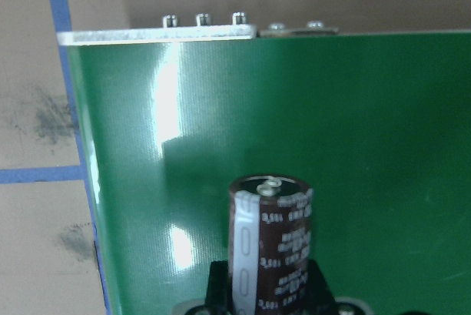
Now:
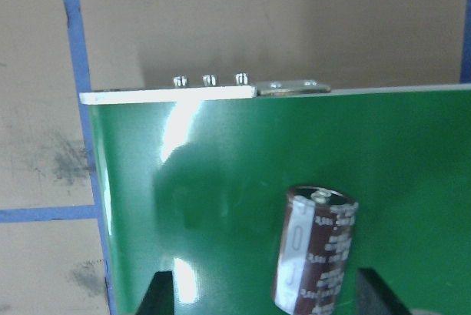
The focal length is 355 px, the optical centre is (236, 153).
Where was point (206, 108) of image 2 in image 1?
[198, 52]
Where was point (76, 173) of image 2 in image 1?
[59, 131]
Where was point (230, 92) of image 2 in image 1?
[226, 31]
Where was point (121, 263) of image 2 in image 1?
[107, 223]
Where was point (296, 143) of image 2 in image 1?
[298, 94]
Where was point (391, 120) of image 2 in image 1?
[403, 68]
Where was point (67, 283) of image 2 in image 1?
[55, 247]
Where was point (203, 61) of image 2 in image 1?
[195, 7]
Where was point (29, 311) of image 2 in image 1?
[16, 276]
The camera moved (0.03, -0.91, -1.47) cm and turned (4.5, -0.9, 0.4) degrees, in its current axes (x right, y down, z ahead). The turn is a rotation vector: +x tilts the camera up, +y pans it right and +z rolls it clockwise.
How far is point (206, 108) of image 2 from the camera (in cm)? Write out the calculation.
Same point in image 1: (198, 52)
Lens distortion: small
With the camera's turn undone = (198, 52) rotated by (-4.5, 0.9, -0.4) degrees = (204, 82)
Parallax in y = 82 - 108 = -26 px
Pixels from centre = 82 - 153 = -71 px
Depth = (focal length · move down - pixels from centre · move ahead) / parallax = (355 · (-0.91) - (-71) · (-1.47)) / (-26) = (-323.05 - 104.37) / (-26) = -427.42 / (-26) = 16.4 cm
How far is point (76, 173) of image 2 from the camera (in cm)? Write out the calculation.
Same point in image 1: (59, 131)
Lens distortion: small
With the camera's turn undone = (59, 131) rotated by (-4.5, 0.9, -0.4) degrees = (66, 160)
Parallax in y = 160 - 173 = -13 px
Pixels from centre = 160 - 153 = 7 px
Depth = (focal length · move down - pixels from centre · move ahead) / parallax = (355 · (-0.91) - 7 · (-1.47)) / (-13) = (-323.05 - (-10.29)) / (-13) = -312.76 / (-13) = 24.1 cm
